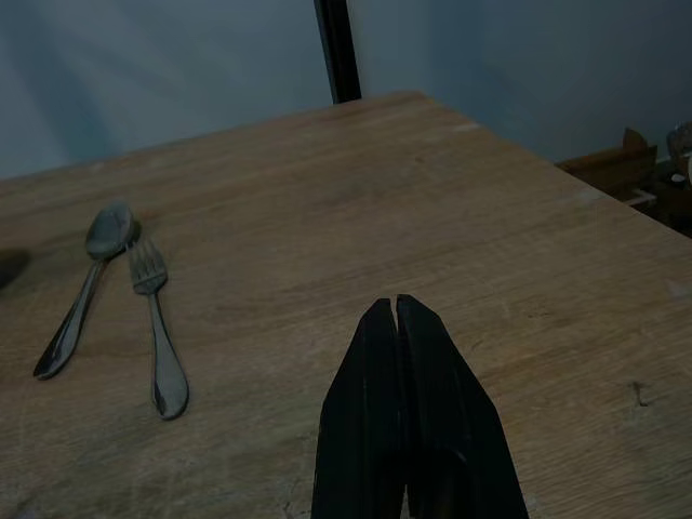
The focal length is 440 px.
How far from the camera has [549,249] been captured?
0.254 m

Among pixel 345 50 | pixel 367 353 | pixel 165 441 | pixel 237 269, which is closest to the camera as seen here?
pixel 367 353

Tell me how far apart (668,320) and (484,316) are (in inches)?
3.12

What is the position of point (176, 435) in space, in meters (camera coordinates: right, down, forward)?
(-0.074, 0.078, 0.189)

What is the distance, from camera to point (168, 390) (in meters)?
0.210

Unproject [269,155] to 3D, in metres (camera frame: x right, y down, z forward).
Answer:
(-0.088, -0.114, 0.503)

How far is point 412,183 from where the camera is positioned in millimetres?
366

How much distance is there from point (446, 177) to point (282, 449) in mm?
258

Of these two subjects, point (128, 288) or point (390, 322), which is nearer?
point (390, 322)

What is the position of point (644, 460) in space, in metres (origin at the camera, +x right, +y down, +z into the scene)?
(0.101, 0.070, 0.148)

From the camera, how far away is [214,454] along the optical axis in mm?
177

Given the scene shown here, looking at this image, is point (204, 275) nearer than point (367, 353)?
No

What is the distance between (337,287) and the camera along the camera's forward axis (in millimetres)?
258

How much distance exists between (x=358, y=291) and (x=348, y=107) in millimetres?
471

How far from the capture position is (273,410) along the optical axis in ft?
0.626

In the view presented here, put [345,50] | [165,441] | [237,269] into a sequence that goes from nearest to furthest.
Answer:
[165,441] < [237,269] < [345,50]

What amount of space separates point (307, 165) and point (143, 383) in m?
0.286

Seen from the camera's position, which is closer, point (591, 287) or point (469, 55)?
point (591, 287)

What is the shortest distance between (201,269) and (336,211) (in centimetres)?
11.1

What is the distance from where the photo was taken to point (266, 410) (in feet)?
0.628

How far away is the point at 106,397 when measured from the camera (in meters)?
0.216

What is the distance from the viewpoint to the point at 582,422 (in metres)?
0.162

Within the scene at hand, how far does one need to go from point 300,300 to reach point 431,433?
0.194 meters
